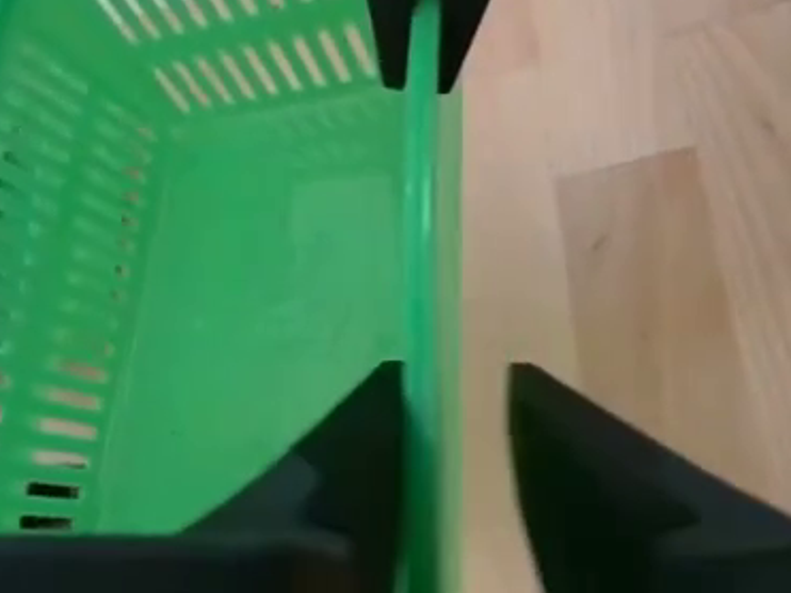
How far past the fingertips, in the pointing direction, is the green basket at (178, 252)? 8.6 centimeters forward.
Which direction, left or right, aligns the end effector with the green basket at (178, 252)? The answer is left.
